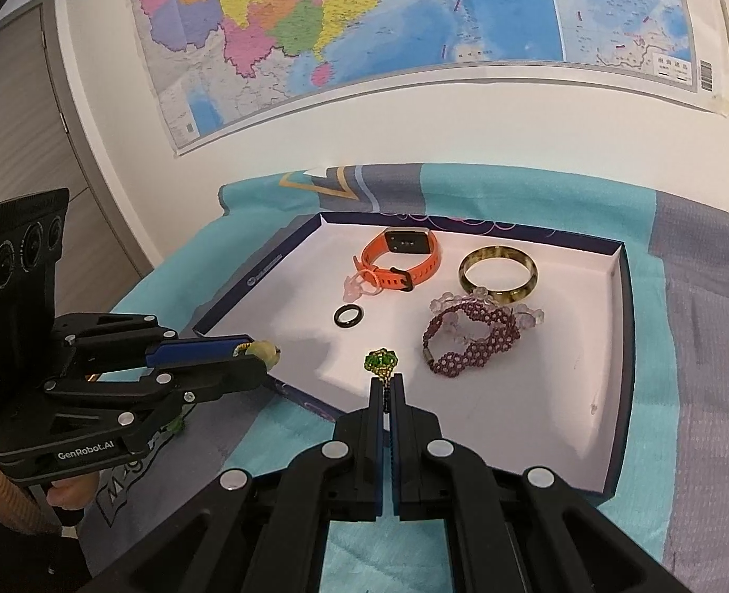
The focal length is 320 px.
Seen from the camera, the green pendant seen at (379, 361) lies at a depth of 5 in.
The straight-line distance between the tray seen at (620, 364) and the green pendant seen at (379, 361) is 5 in.
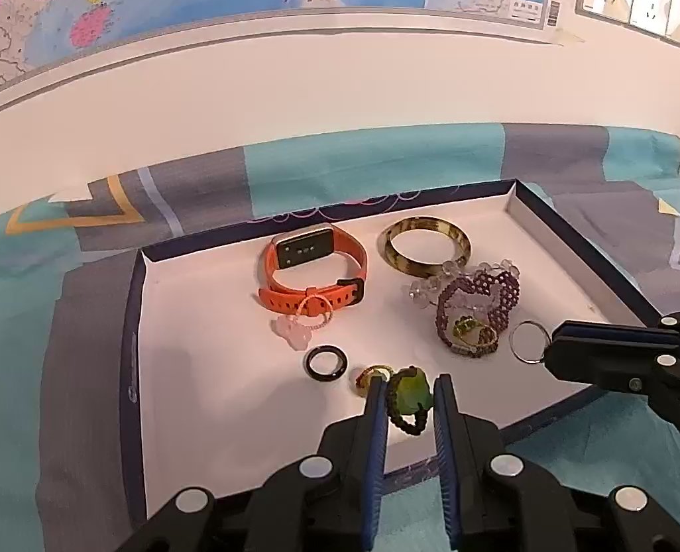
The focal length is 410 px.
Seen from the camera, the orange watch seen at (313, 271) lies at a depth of 11 in.
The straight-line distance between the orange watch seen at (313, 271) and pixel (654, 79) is 21 in.
